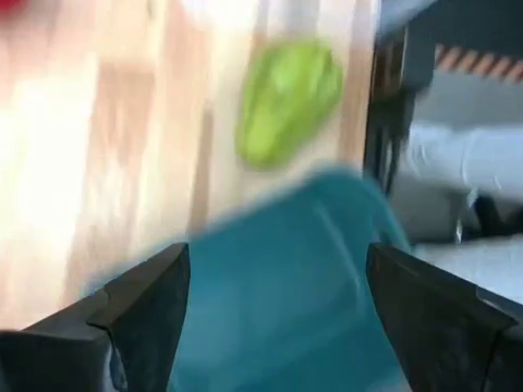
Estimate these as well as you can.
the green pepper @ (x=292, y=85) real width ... 9.7cm
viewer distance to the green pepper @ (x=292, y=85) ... 24.7cm
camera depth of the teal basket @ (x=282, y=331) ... 29.4cm
